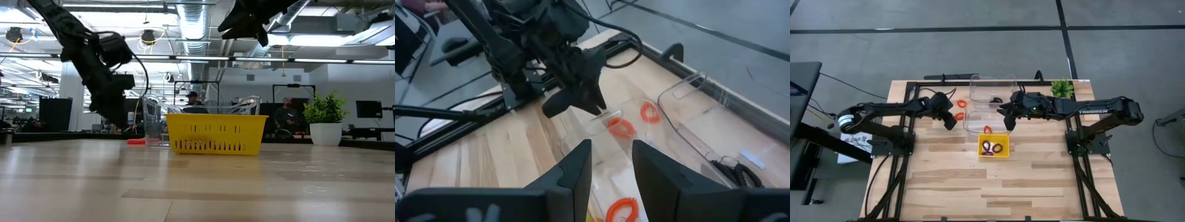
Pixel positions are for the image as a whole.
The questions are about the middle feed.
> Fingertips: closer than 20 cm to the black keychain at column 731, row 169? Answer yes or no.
no
